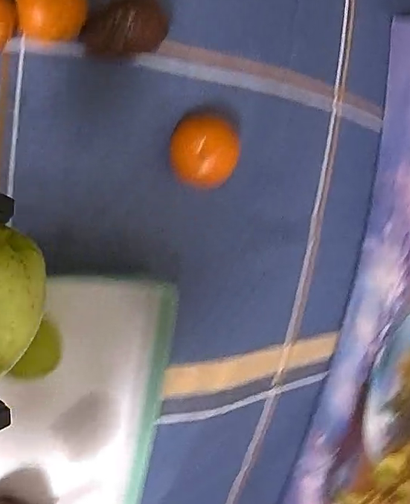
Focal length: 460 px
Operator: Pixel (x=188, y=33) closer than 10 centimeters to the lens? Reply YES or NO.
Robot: NO
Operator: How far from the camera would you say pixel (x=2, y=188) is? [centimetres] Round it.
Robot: 21 centimeters
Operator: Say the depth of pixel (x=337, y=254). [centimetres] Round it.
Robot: 37 centimeters
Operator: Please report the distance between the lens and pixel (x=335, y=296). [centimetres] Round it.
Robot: 39 centimeters
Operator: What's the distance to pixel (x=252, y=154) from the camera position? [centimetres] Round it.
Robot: 29 centimeters
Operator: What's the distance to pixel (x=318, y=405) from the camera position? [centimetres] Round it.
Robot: 43 centimeters
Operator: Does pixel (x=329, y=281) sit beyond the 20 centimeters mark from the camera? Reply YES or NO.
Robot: YES
